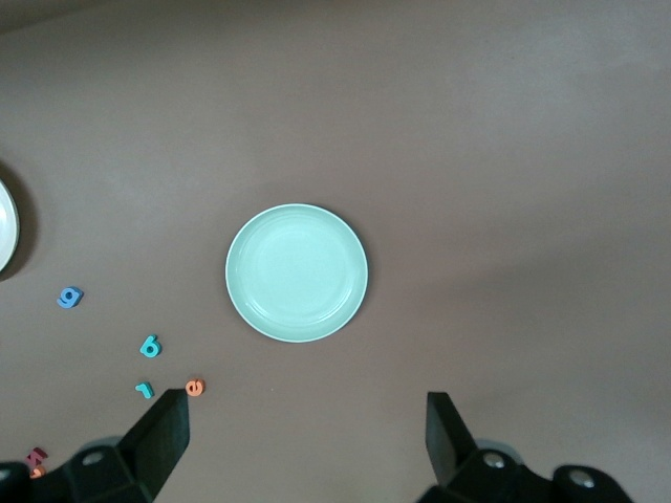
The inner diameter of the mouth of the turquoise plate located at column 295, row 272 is 7.4 inches.
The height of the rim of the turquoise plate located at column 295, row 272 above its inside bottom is 0.6 inches.
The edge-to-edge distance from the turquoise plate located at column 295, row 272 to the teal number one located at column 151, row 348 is 5.4 inches.
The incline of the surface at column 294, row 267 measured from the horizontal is 1 degree.
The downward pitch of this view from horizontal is 81 degrees.
